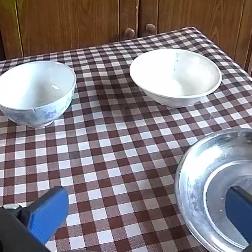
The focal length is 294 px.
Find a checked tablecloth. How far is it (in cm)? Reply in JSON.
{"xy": [109, 154], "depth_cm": 39.1}
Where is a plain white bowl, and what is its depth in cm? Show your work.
Pixel: (174, 75)
Opposite edges: (131, 78), (222, 78)
Span in pixels = 222 - 131 = 91 px
Physical span ≈ 14.7 cm
Depth = focal length × physical span / span in pixels = 294 × 14.7 / 91 = 47.5 cm
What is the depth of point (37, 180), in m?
0.347
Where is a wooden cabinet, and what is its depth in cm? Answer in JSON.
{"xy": [70, 0], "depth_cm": 67.0}
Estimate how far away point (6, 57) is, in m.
0.721
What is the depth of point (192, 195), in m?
0.325
